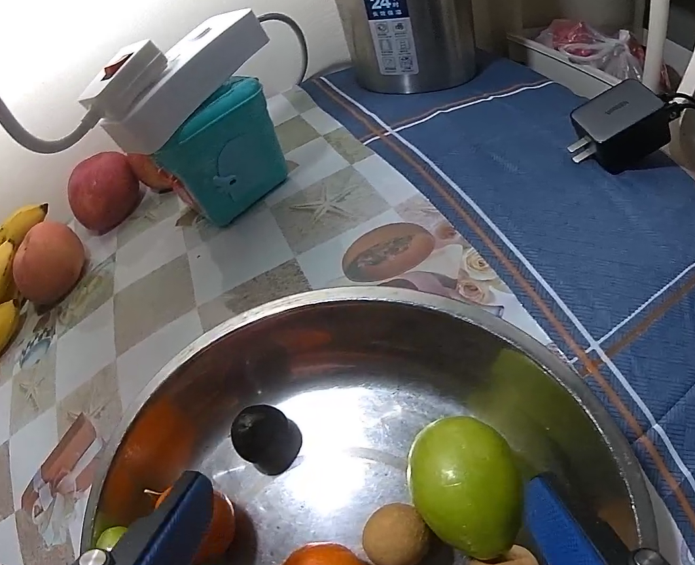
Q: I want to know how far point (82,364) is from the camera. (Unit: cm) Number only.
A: 23.8
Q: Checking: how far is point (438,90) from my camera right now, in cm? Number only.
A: 34.9
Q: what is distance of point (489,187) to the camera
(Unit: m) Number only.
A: 0.245
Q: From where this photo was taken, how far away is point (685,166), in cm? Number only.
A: 23.2
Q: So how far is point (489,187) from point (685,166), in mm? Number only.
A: 184
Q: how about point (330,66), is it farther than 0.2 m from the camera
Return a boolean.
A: True
